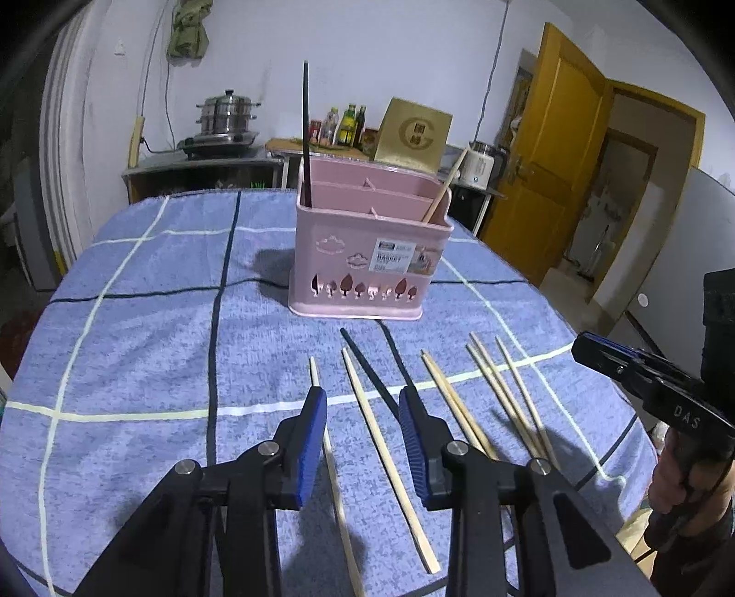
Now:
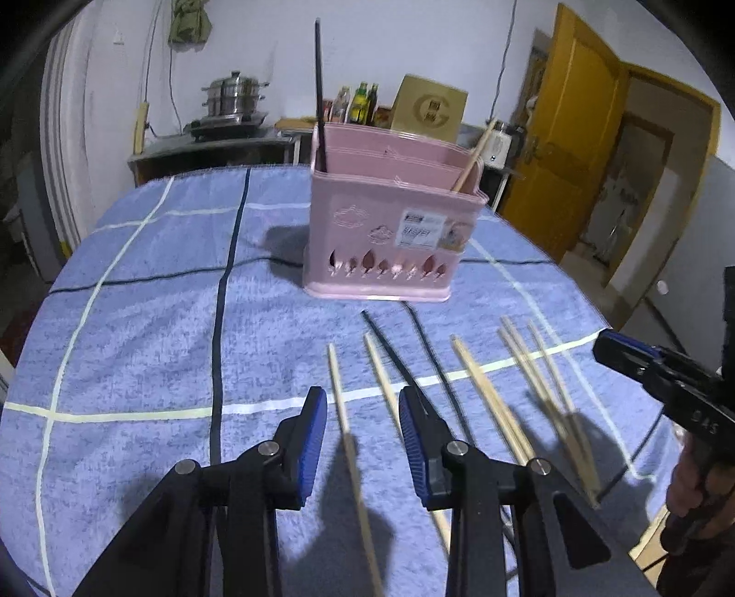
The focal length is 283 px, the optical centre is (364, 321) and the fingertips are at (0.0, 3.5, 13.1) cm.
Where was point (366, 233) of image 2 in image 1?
[344, 259]
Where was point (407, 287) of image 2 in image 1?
[382, 307]
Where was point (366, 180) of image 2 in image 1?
[345, 212]
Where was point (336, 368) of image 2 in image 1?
[317, 378]
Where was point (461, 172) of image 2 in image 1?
[431, 203]
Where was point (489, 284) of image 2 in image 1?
[461, 303]
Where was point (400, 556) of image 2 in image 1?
[377, 558]
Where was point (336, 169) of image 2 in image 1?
[318, 202]
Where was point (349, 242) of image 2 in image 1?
[329, 267]
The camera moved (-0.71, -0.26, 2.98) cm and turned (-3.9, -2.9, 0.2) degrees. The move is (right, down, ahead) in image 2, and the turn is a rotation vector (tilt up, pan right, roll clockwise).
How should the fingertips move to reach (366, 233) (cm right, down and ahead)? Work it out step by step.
In image 1: (344, 259)
Lens distortion: small
Corrected for the turn = (344, 259) rotated by (3.9, 2.9, -0.2) degrees = (358, 239)
Shift in x = 358 - 366 = -8 px, too small to triangulate
Depth by eye: about 21.5 cm
Right of the camera: about 0.1 cm
Down from the camera: about -6.9 cm
From the fingertips = (right, down, depth) - fingertips = (0.1, -6.9, 21.5) - (0.0, 3.5, 13.1) = (0.1, -10.4, 8.4) cm
Between the fingers? no
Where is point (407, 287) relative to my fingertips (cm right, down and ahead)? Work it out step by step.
In image 1: (382, 307)
Lens distortion: too large to triangulate
Depth by eye: about 26.1 cm
Right of the camera = (x - centre x) * depth / focal length = (407 - 364) * 26.1 / 283 = 4.0 cm
Down from the camera = (y - centre y) * depth / focal length = (287 - 321) * 26.1 / 283 = -3.1 cm
From the fingertips = (right, down, depth) - fingertips = (4.0, -3.1, 26.1) - (0.0, 3.5, 13.1) = (4.0, -6.6, 13.0) cm
Between the fingers? no
